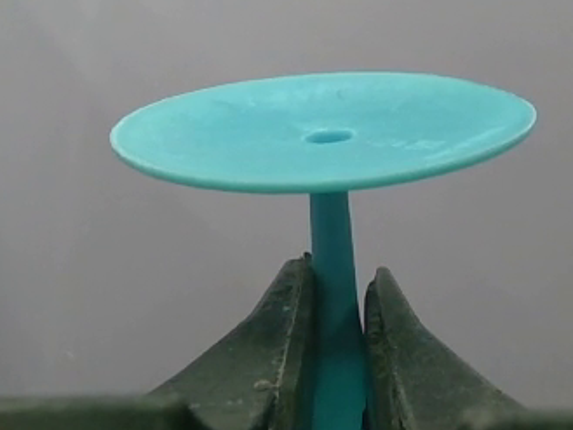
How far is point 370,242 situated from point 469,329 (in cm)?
13.2

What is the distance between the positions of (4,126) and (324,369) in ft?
2.024

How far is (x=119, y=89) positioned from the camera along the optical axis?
646 mm

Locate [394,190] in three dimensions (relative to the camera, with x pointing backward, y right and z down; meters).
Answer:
(-0.640, 0.103, -0.023)

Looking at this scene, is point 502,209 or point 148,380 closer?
point 502,209

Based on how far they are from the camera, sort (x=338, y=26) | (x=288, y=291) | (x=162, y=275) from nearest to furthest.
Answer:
1. (x=288, y=291)
2. (x=338, y=26)
3. (x=162, y=275)

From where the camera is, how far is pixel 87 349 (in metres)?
0.699

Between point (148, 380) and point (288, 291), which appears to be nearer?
point (288, 291)

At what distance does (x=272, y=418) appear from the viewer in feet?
0.241

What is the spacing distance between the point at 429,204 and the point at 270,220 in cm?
15.1

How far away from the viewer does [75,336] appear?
69.8 centimetres

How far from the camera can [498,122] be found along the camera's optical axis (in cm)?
11.5

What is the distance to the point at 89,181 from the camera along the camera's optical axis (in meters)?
0.665

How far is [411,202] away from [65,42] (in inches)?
13.93

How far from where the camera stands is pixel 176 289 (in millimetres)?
677

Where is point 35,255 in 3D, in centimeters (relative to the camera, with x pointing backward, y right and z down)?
(-68.5, -24.1, 3.8)

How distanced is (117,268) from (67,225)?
6.3 centimetres

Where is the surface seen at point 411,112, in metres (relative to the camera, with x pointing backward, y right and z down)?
(-0.125, 0.023, -0.019)

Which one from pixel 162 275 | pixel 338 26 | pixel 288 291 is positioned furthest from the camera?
pixel 162 275

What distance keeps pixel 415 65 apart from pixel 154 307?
341 mm

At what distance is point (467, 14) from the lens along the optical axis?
0.606 metres

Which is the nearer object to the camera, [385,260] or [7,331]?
[385,260]

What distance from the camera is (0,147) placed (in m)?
0.667
